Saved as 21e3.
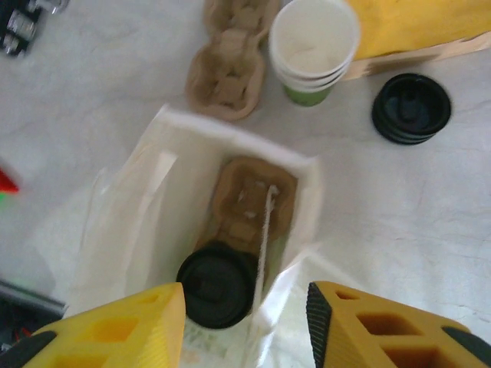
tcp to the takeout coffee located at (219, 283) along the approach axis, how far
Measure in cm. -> approximately 17.1 cm
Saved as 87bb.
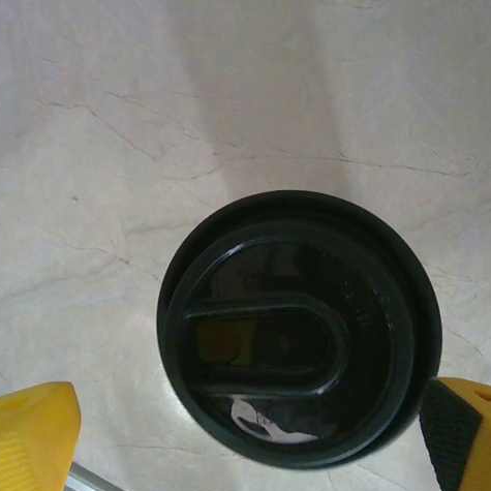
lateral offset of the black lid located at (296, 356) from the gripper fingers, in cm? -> right: 1.3 cm
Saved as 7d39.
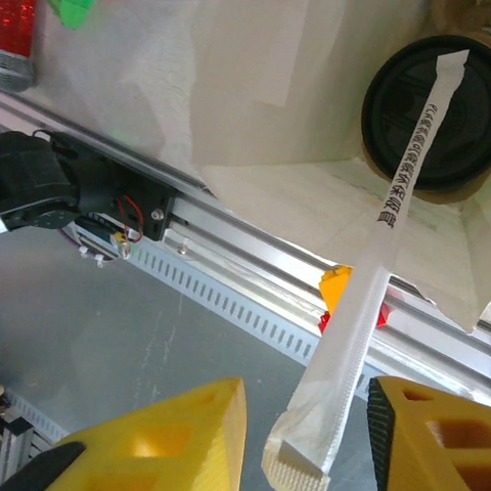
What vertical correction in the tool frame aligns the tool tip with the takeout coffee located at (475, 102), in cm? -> up: 4.6 cm
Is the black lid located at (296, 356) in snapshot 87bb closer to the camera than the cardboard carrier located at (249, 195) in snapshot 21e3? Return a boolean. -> true
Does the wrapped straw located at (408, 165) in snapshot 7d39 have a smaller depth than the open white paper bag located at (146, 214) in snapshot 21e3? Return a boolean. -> true
